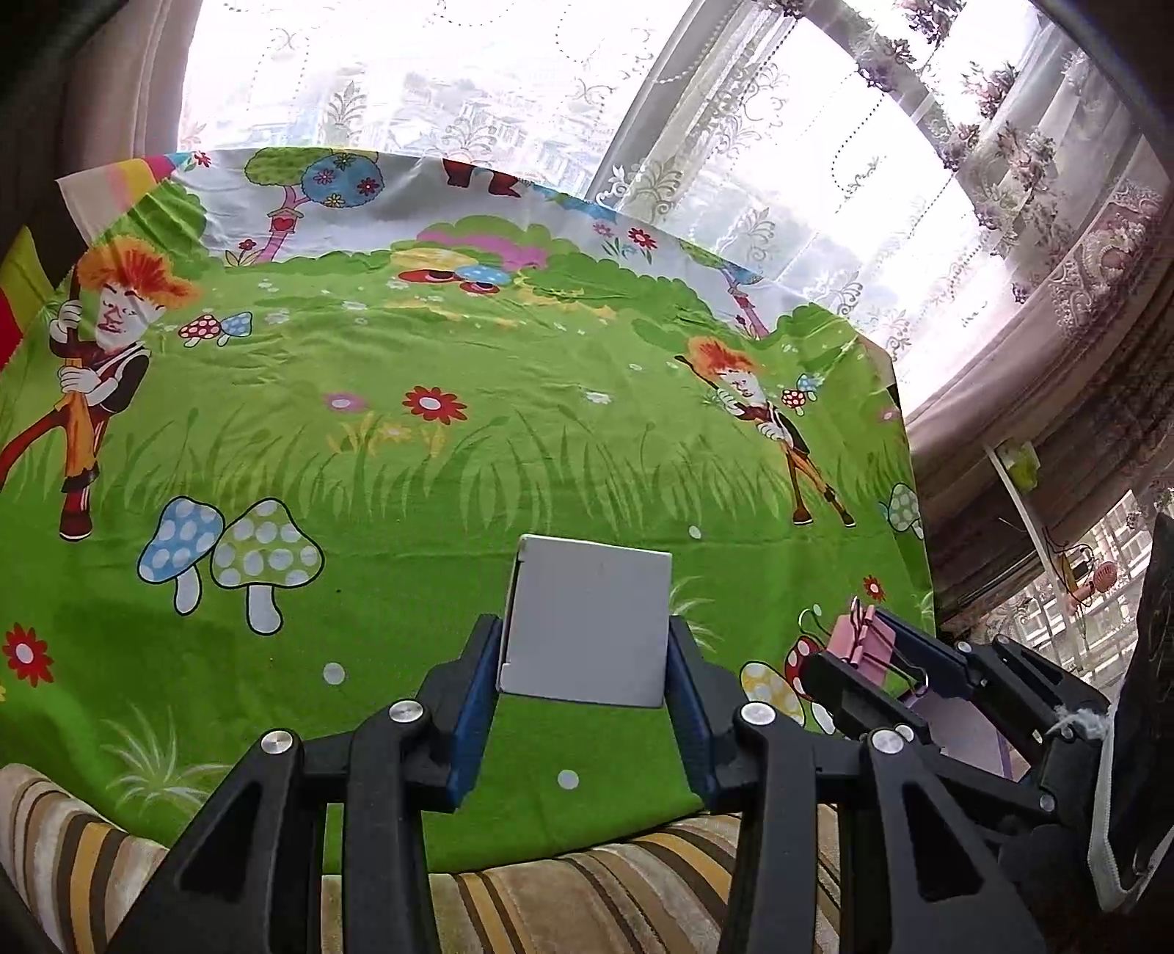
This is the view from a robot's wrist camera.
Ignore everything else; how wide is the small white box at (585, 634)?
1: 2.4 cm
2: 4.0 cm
2
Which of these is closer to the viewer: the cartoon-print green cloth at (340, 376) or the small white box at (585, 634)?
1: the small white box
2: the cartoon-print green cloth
1
